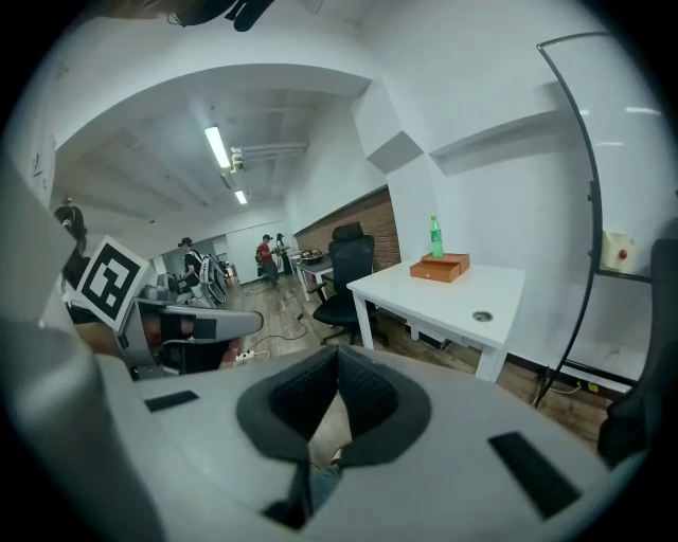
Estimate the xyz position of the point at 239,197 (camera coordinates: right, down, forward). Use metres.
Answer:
(-2.811, -2.082, 3.992)

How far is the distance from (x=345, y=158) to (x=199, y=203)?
572.3 cm

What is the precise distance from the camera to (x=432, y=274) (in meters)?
0.717

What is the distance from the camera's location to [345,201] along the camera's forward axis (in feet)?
6.323

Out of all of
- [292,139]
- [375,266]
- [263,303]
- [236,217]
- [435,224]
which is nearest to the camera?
[435,224]

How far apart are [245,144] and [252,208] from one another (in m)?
3.010

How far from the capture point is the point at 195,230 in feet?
14.508

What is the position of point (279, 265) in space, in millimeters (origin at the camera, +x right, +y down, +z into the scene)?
(-2000, -132, 5345)

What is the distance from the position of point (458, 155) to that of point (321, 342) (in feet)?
6.407

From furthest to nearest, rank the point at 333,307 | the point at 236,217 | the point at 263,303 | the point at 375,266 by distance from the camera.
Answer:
the point at 236,217 > the point at 263,303 > the point at 375,266 > the point at 333,307

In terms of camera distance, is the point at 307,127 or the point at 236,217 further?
the point at 236,217

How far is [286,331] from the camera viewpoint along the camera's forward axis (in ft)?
6.470

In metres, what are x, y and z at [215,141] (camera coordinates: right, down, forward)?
(-1.712, -1.808, 1.557)

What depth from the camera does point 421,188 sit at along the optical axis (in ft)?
3.076

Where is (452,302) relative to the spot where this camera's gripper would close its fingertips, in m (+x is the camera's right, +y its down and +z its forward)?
(0.434, 0.070, 0.399)

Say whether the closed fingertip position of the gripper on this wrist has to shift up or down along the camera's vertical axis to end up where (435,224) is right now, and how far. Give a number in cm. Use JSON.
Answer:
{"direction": "up", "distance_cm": 30.2}

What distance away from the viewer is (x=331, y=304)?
1492mm

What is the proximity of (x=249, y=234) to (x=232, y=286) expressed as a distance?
2.020 meters

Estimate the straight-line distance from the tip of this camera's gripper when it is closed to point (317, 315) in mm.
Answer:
1309

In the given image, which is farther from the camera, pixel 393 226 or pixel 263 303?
pixel 263 303

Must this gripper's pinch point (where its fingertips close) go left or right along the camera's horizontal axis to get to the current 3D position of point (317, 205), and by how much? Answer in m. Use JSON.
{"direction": "left", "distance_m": 0.350}

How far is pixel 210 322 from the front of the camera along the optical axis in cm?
12.6

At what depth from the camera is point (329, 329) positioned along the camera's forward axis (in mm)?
1827

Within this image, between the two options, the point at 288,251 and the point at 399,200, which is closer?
the point at 399,200

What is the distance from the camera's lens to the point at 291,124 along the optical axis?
6.883ft

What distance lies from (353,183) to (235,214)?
504.3 cm

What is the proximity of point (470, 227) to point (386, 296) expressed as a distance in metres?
0.803
